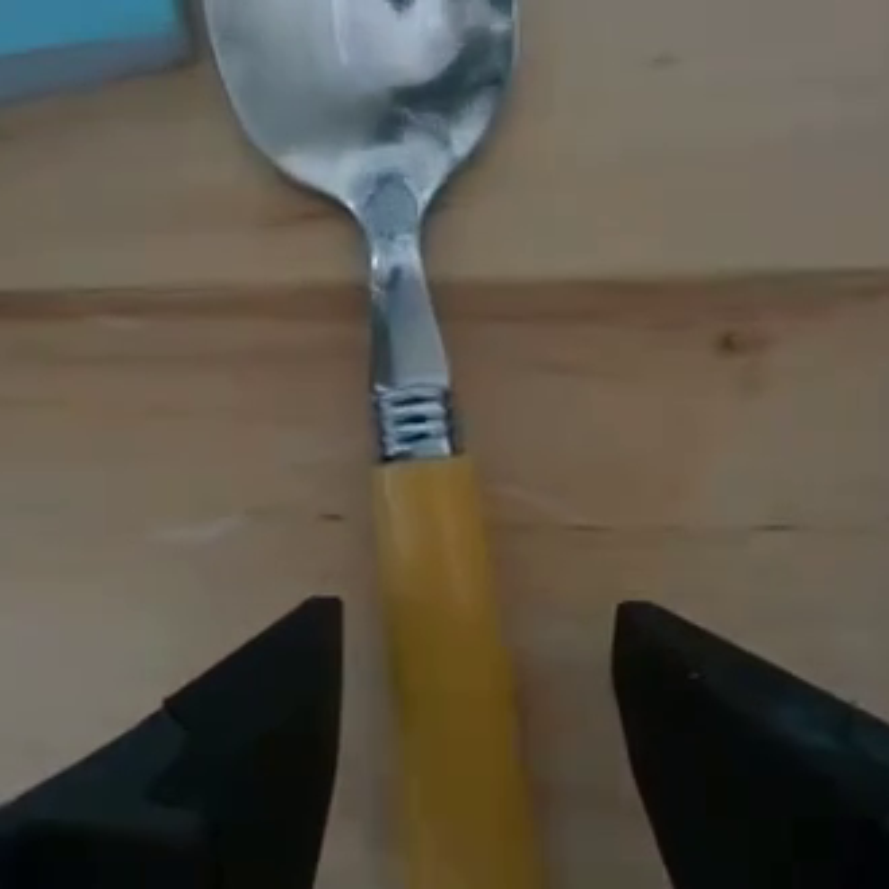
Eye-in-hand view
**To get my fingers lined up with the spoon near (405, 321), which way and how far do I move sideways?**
1.1 centimetres left

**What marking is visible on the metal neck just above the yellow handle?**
Raised horizontal ridges.

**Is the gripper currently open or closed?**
It is open.

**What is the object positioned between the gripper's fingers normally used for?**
Eating or stirring food.

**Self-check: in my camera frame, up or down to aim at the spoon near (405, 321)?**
up

